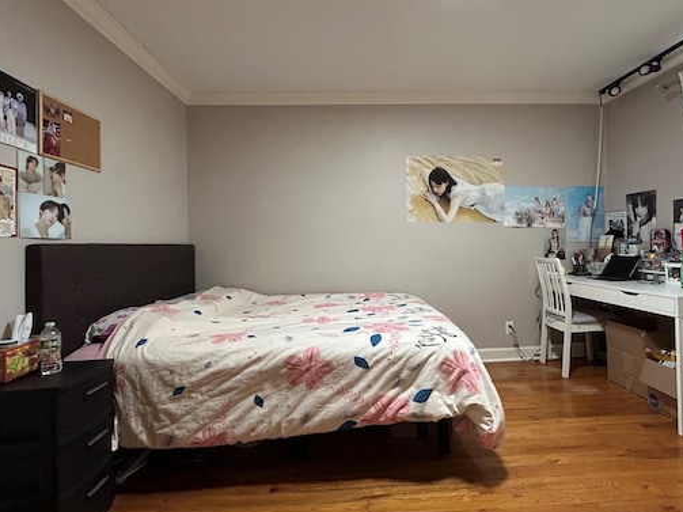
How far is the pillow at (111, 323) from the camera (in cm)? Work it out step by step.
Opposite edges: (85, 344), (139, 306)
Actual size ~ 32.5 cm
Size in pixels = sqrt((139 - 85)**2 + (344 - 306)**2) = 66 px
Focal length ~ 380 px
Depth = focal length * actual size / size in pixels = 380 * 32.5 / 66 = 187.1 cm
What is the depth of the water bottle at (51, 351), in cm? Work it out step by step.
Opposite edges: (51, 320), (51, 375)
Actual size ~ 21.6 cm
Size in pixels = 375 - 320 = 55 px
Depth = focal length * actual size / size in pixels = 380 * 21.6 / 55 = 149.2 cm
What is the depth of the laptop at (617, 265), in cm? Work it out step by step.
Opposite edges: (598, 277), (641, 257)
Actual size ~ 37.3 cm
Size in pixels = sqrt((641 - 598)**2 + (277 - 257)**2) = 47 px
Depth = focal length * actual size / size in pixels = 380 * 37.3 / 47 = 301.6 cm
